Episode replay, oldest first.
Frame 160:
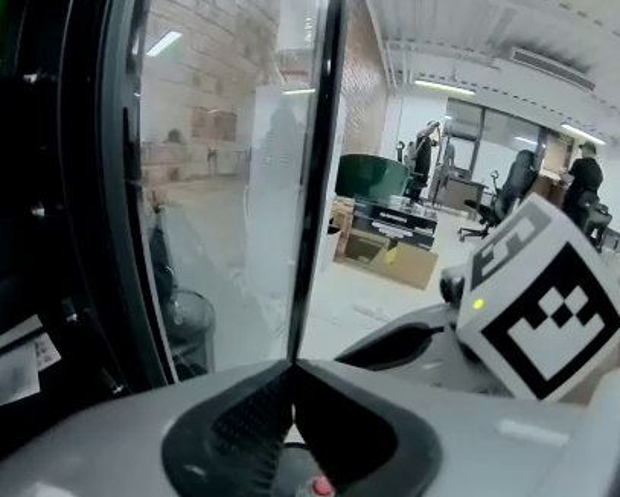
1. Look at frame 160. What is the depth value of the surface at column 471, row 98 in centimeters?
356.2
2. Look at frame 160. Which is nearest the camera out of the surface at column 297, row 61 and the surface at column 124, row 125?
surface at column 124, row 125
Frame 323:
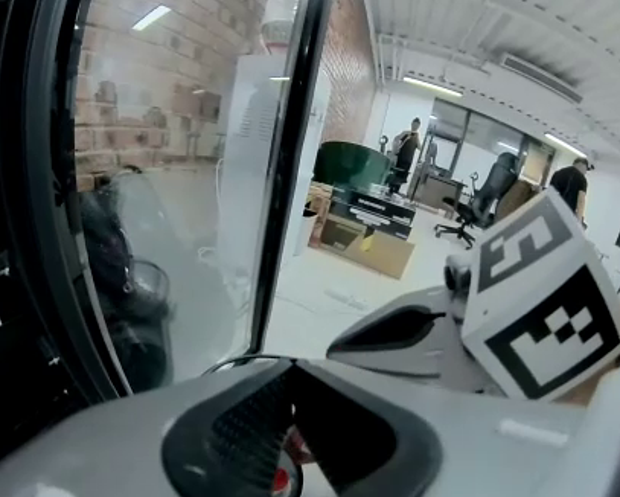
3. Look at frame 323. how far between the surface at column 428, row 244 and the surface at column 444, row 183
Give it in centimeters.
262.8
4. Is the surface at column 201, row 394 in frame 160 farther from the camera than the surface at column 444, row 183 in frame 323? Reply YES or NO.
NO
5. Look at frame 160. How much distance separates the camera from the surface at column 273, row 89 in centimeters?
28.4
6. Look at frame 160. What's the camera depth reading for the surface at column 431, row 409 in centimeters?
5.9
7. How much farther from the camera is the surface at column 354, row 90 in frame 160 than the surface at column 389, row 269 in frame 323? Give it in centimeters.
80.6
